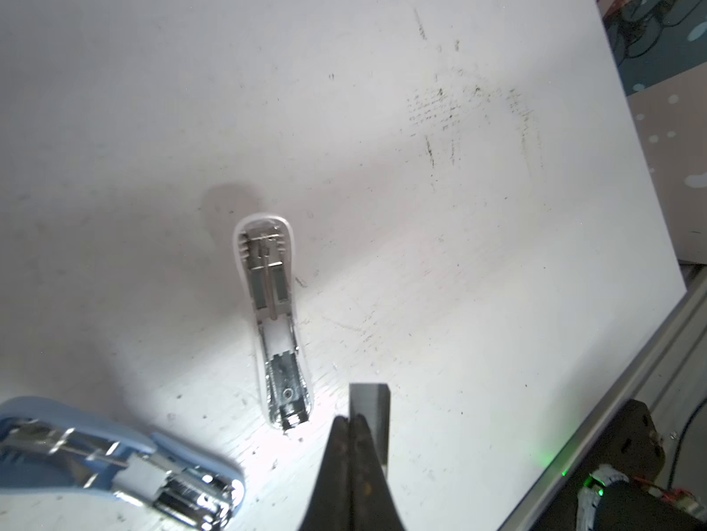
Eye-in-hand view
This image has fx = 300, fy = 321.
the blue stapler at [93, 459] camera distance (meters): 0.124
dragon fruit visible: No.
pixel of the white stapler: [275, 317]
